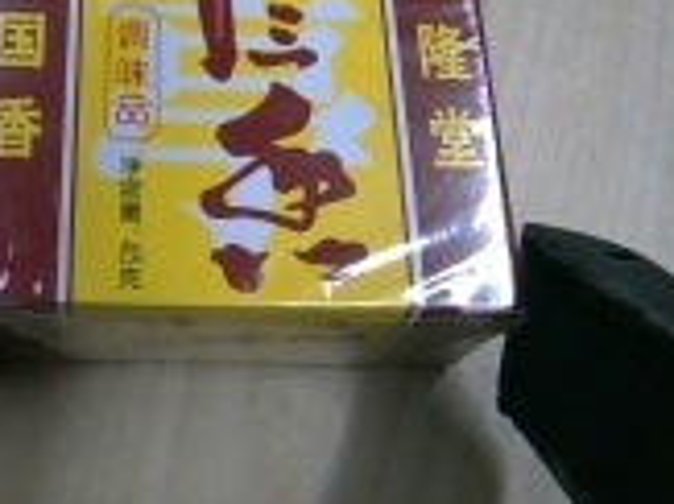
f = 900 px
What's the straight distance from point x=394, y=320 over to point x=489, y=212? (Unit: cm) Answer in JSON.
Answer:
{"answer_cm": 1.6}
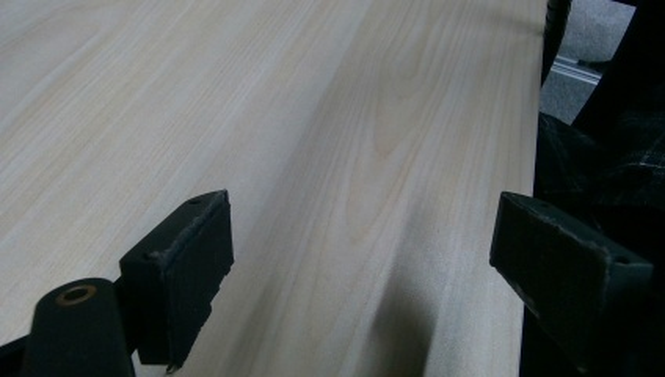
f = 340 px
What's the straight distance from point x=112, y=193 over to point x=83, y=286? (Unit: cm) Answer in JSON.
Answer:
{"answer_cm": 8.1}
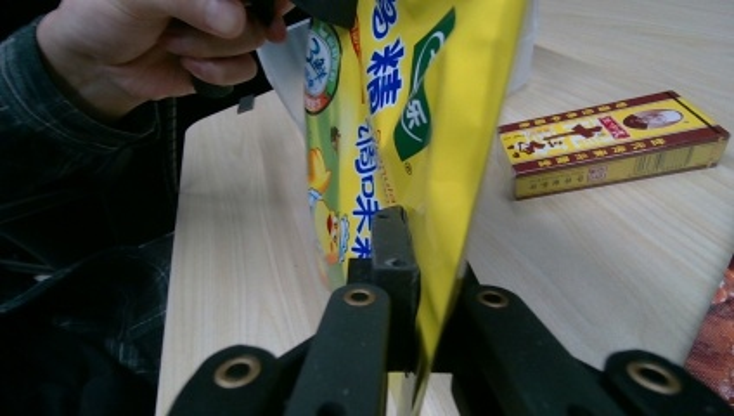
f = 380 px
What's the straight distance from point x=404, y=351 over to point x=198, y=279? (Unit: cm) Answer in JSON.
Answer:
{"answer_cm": 24.8}
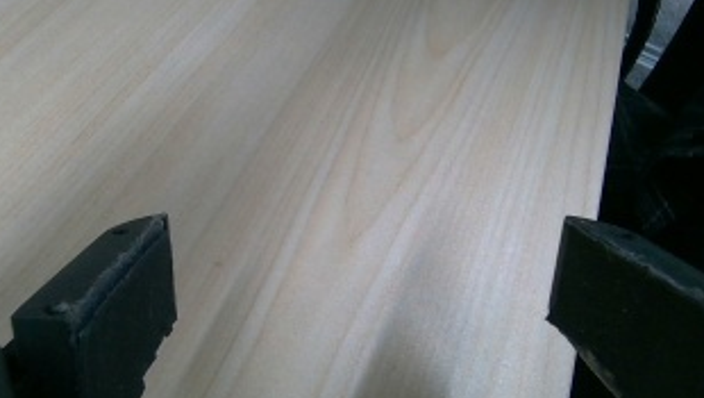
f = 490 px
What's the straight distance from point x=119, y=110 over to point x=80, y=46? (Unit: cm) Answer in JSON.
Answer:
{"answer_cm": 2.8}
